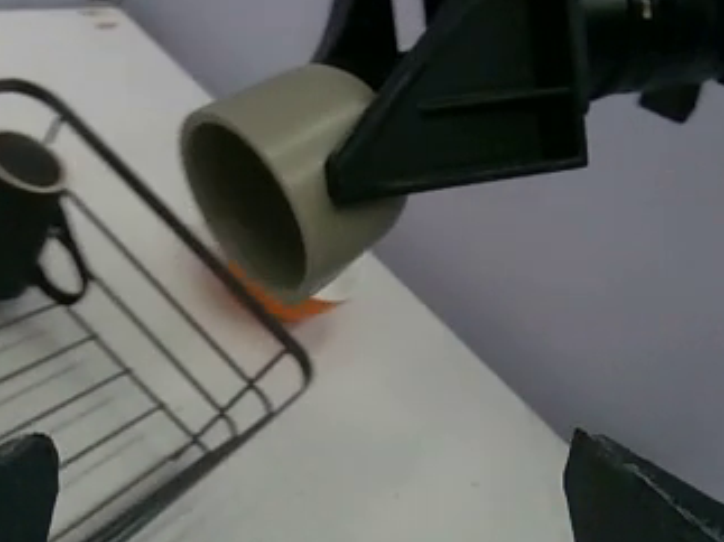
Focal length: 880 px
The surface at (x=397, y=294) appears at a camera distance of 81.9 cm.
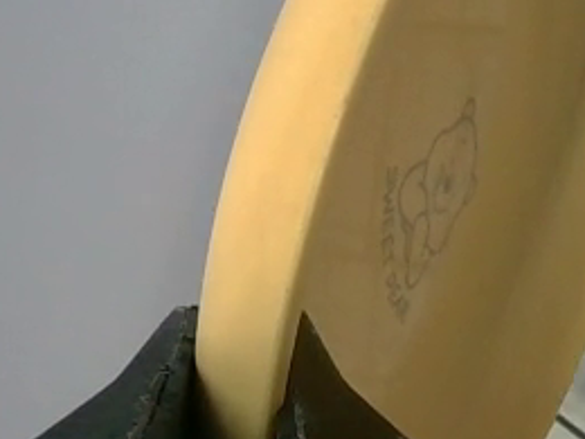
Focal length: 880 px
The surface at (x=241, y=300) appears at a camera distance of 10.5 cm.
